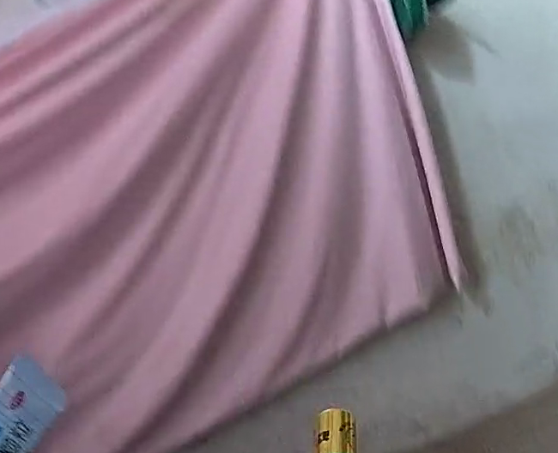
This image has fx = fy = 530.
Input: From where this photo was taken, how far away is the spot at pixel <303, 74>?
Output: 112.6 centimetres
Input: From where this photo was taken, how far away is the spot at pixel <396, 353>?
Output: 122.6 centimetres
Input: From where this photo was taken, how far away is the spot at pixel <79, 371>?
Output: 101.0 centimetres
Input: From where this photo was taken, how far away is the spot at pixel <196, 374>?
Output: 105.3 centimetres
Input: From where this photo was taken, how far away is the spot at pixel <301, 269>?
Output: 110.0 centimetres
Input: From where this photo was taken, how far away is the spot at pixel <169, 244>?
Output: 107.5 centimetres
